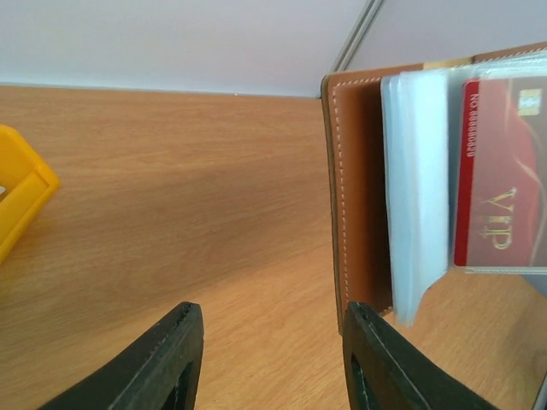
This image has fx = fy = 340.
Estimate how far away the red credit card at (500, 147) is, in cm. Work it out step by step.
True size ≈ 8.4 cm
Edges: (500, 79), (500, 266)
Apparent size = 266 - 79 = 187 px
Distance = focal length × true size / apparent size = 340 × 8.4 / 187 = 15.3 cm
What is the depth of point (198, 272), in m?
0.37
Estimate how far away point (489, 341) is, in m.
0.47
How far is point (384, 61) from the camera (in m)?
0.80
